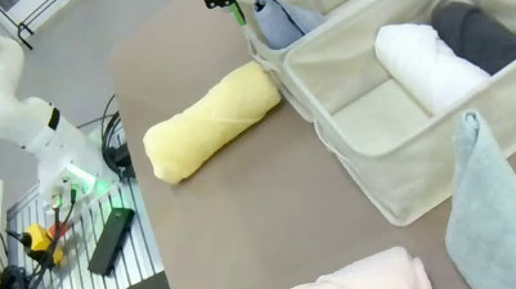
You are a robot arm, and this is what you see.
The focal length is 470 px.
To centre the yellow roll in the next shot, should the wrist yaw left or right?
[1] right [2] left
2
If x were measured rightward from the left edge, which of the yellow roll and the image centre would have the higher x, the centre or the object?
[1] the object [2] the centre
2
